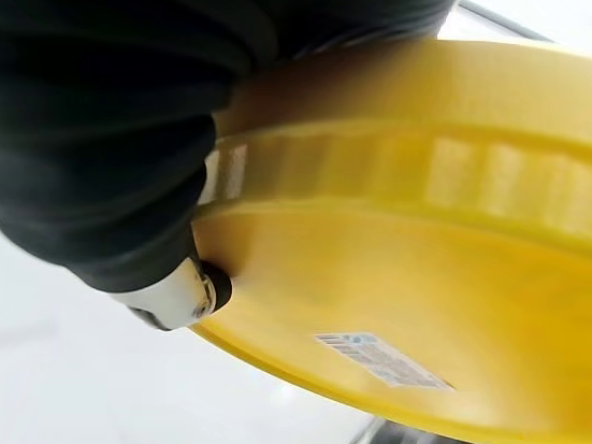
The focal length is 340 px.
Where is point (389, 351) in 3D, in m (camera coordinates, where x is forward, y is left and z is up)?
(0.136, -0.038, -0.052)

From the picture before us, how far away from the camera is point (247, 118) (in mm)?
75

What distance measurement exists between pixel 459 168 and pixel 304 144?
2.8cm

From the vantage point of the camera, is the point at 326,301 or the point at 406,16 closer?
the point at 406,16

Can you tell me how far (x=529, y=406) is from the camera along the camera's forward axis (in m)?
0.146

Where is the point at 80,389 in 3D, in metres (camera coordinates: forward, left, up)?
(0.782, 0.501, -0.390)

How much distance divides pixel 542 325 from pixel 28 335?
1.058m

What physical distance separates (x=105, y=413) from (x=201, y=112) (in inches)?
36.71

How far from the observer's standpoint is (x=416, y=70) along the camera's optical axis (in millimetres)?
64

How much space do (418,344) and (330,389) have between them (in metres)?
0.115

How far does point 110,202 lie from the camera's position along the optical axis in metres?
0.057

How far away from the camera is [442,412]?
18.3 cm

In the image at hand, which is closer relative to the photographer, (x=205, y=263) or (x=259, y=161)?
(x=259, y=161)

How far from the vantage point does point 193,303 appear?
98 mm

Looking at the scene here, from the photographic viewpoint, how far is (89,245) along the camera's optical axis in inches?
2.53

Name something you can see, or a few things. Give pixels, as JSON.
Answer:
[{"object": "plate", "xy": [432, 281]}]

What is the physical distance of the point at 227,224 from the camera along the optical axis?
92 mm

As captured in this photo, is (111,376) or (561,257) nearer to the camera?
(561,257)
